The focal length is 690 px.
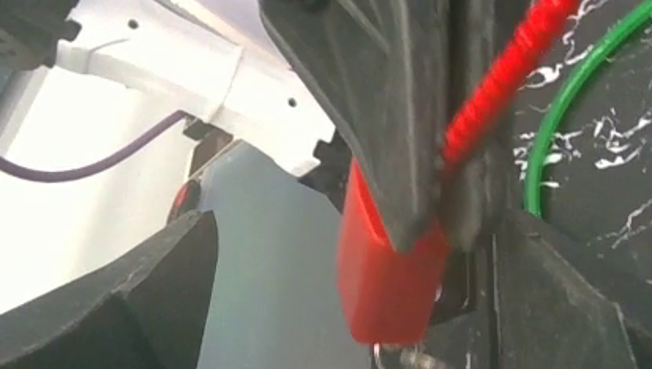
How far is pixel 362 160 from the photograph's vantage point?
136 millimetres

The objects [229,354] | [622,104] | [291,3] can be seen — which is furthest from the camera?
[229,354]

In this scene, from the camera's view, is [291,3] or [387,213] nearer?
[387,213]

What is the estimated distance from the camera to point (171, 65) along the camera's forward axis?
465 millimetres

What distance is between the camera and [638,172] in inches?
17.95

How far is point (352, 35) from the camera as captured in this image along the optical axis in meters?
0.147

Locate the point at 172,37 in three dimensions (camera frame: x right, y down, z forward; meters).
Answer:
(-0.104, -0.101, 0.466)

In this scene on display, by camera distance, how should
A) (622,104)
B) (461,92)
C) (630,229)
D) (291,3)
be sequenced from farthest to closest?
(622,104) > (630,229) > (291,3) > (461,92)

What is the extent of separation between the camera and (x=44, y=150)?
7.211 feet

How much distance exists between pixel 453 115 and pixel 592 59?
18.04 inches

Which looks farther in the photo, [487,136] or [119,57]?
[119,57]

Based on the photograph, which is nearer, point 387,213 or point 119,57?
point 387,213

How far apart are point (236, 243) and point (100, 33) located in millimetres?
475

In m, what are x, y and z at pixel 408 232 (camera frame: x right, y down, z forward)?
(0.015, 0.008, 0.120)

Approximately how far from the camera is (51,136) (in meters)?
2.203

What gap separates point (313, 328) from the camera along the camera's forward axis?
2.204 ft

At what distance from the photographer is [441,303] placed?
551mm

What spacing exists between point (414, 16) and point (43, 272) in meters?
2.030

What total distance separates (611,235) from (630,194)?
0.102 feet

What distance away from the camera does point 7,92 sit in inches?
92.43

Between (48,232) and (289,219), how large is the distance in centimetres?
140.4

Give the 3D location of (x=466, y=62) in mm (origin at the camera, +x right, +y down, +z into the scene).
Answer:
(25, -22, 119)

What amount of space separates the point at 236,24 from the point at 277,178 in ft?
0.666
